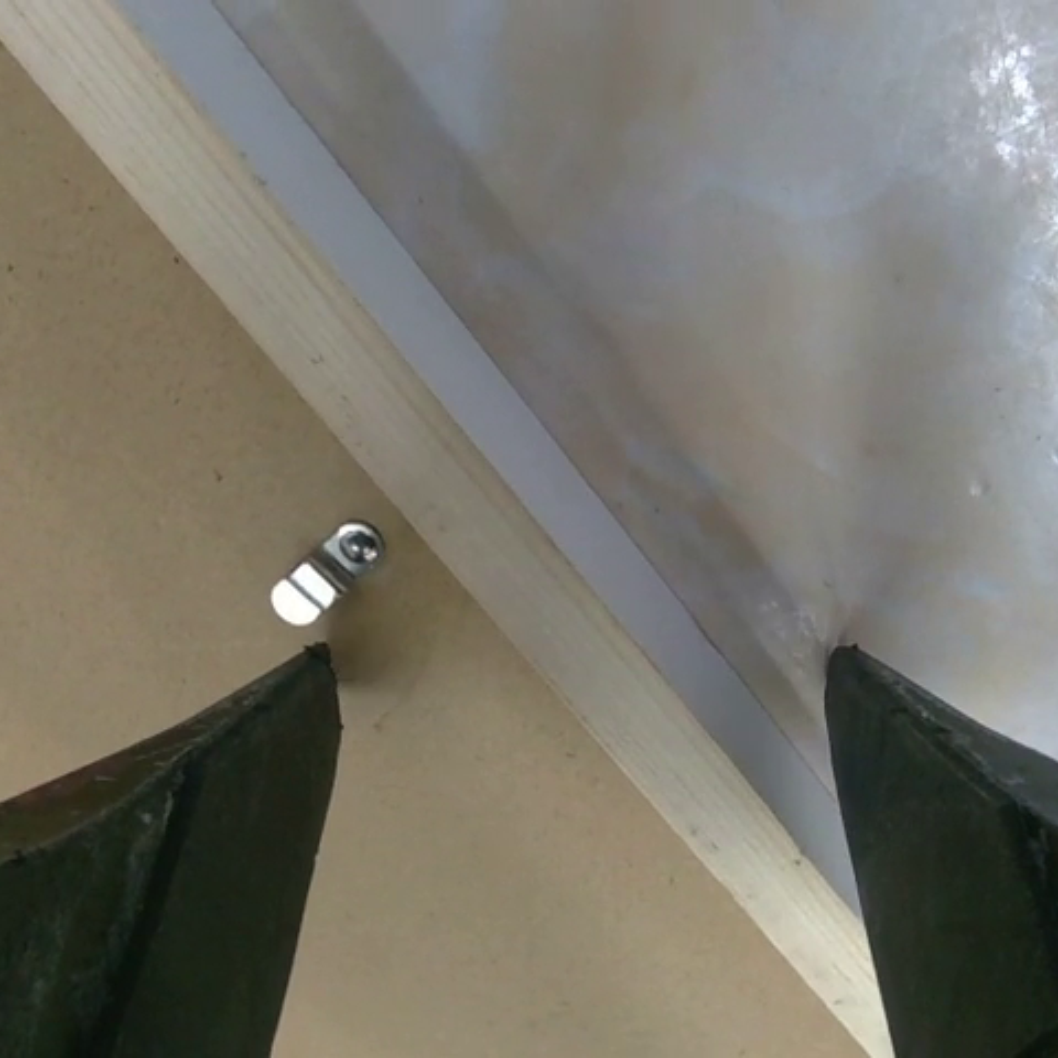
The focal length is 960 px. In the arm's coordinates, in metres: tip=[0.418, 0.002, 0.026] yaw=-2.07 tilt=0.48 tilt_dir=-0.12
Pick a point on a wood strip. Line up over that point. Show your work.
Wood strip: pixel (170, 155)
Spot straight below the gripper: (583, 666)
Offset right in the image ≈ -0.052 m
Offset up in the image ≈ 0.074 m
Image right, in the arm's axes = (cos(yaw), sin(yaw)) = (cos(-2.07), sin(-2.07)) = (-0.479, -0.878)
Image up, in the arm's axes = (-sin(yaw), cos(yaw)) = (0.878, -0.479)
Move = offset right × image right + offset up × image up = -0.052 × (-0.479, -0.878) + 0.074 × (0.878, -0.479) = (0.090, 0.010) m
New position = tip + move = (0.418, 0.002) + (0.090, 0.010) = (0.508, 0.012) m
Length of the move = √(0.090² + 0.010²) = 0.091 m
Lined up already (within 0.02 m)? 0.091 ≥ 0.02, so no
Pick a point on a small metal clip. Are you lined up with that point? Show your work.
Small metal clip: pixel (344, 556)
Spot straight below the gripper: (583, 666)
Offset right in the image ≈ -0.036 m
Offset up in the image ≈ 0.018 m
Image right, in the arm's axes = (cos(yaw), sin(yaw)) = (cos(-2.07), sin(-2.07)) = (-0.479, -0.878)
Image up, in the arm's axes = (-sin(yaw), cos(yaw)) = (0.878, -0.479)
Move = offset right × image right + offset up × image up = -0.036 × (-0.479, -0.878) + 0.018 × (0.878, -0.479) = (0.033, 0.023) m
New position = tip + move = (0.418, 0.002) + (0.033, 0.023) = (0.451, 0.025) m
Length of the move = √(0.033² + 0.023²) = 0.040 m
Lined up (within 0.02 m)? 0.040 ≥ 0.02, so no
